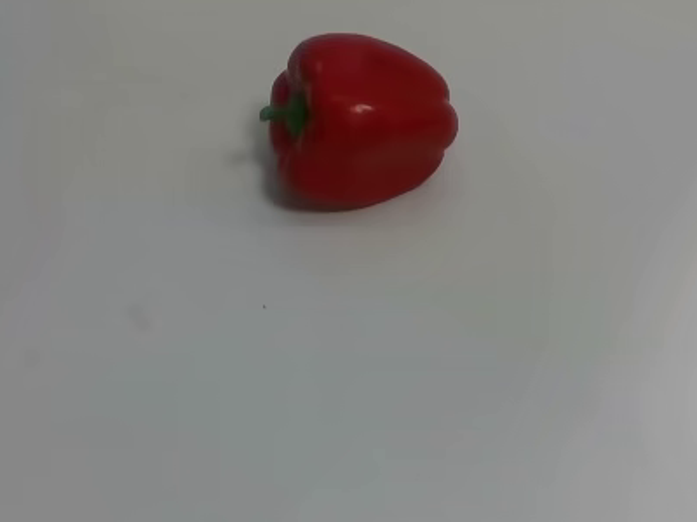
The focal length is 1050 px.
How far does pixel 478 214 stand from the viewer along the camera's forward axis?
1.771 ft

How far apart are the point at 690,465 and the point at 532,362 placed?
8.2 cm

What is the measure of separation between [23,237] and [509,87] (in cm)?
28.1

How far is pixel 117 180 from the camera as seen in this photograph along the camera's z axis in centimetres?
55.1

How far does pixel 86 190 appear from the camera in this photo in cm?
54.5

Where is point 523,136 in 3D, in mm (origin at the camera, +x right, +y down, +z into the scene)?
(97, -69, 581)

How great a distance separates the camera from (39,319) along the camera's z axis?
0.487m

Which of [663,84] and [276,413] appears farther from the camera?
[663,84]

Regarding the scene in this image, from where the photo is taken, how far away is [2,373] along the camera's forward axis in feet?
1.528

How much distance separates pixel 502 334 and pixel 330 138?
0.402 ft

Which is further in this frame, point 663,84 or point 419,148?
point 663,84

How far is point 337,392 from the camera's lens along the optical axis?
0.462m

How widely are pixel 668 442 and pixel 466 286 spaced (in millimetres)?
120

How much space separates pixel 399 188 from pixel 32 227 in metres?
0.183

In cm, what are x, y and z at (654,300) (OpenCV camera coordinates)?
(14.7, 1.9, 50.2)

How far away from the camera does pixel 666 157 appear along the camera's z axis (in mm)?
573

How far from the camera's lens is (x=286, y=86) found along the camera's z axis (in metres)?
0.531

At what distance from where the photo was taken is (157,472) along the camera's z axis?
0.433m

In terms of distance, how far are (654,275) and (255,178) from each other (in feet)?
0.686

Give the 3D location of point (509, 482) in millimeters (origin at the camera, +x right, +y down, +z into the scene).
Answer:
(67, 92, 431)

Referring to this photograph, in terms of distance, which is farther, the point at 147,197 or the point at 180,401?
the point at 147,197
